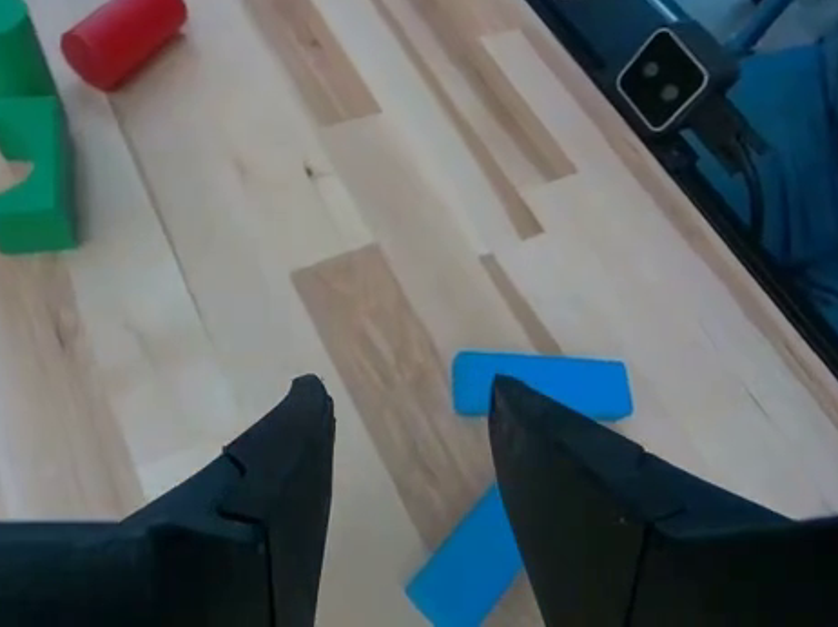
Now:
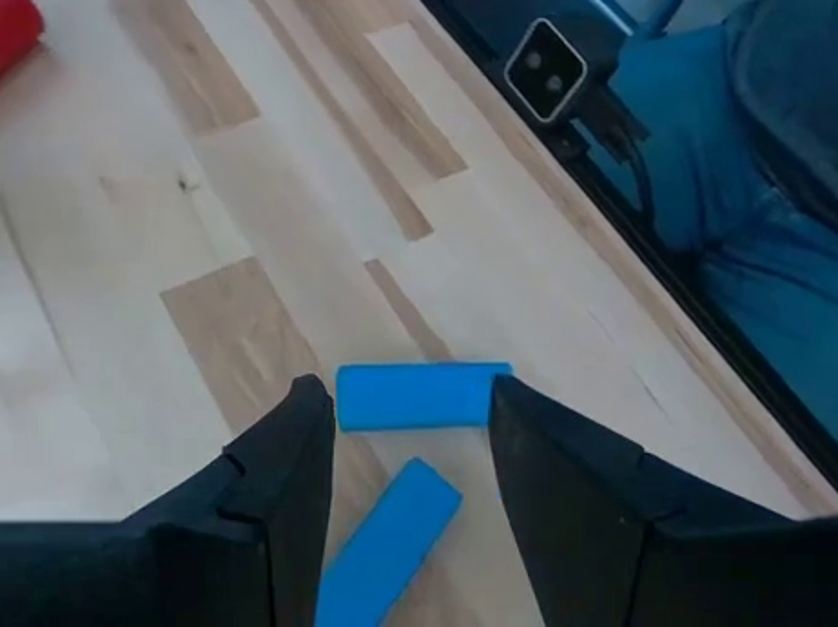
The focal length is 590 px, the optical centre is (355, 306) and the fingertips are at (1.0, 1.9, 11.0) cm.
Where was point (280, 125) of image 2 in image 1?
[400, 122]
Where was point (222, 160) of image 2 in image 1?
[346, 151]
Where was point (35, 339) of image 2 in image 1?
[177, 307]
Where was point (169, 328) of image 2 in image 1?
[297, 306]
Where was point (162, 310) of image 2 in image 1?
[291, 289]
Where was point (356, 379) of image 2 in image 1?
[473, 365]
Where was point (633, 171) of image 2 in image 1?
[747, 185]
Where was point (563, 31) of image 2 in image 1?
[685, 41]
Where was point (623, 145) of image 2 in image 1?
[737, 158]
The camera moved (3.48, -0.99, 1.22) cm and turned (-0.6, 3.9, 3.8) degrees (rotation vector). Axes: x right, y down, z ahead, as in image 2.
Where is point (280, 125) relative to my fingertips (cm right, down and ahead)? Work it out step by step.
Match in image 1: (400, 122)
Lens distortion: small
Corrected for the turn = (400, 122) rotated by (0.6, -3.9, -3.8) degrees = (347, 114)
Shift in x = 347 − 280 = 67 px
Pixels from centre = 347 − 355 = -8 px
Depth = (focal length × move right − pixels from centre × move ahead) ÷ shift = (590 × 3.48 − (-8) × 1.22) ÷ 67 = (2053.2 − (-9.76)) ÷ 67 = 2062.96 ÷ 67 = 30.8 cm
Right of the camera = (x − centre x) × depth ÷ focal length = (280 − 355) × 30.8 ÷ 590 = -3.9 cm
Down from the camera = (y − centre y) × depth ÷ focal length = (125 − 306) × 30.8 ÷ 590 = -9.4 cm
From the fingertips = (right, down, depth) − fingertips = (-3.9, -9.4, 30.8) − (1.0, 1.9, 11.0) = (-4.9, -11.3, 19.8) cm
Between the fingers? no
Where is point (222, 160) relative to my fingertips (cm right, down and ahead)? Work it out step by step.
Match in image 1: (346, 151)
Lens distortion: small
Corrected for the turn = (346, 151) rotated by (0.6, -3.9, -3.8) degrees = (295, 146)
Shift in x = 295 − 222 = 73 px
Pixels from centre = 295 − 355 = -60 px
Depth = (focal length × move right − pixels from centre × move ahead) ÷ shift = (590 × 3.48 − (-60) × 1.22) ÷ 73 = (2053.2 − (-73.2)) ÷ 73 = 2126.4 ÷ 73 = 29.1 cm
Right of the camera = (x − centre x) × depth ÷ focal length = (222 − 355) × 29.1 ÷ 590 = -6.6 cm
Down from the camera = (y − centre y) × depth ÷ focal length = (160 − 306) × 29.1 ÷ 590 = -7.2 cm
From the fingertips = (right, down, depth) − fingertips = (-6.6, -7.2, 29.1) − (1.0, 1.9, 11.0) = (-7.6, -9.1, 18.1) cm
Between the fingers? no
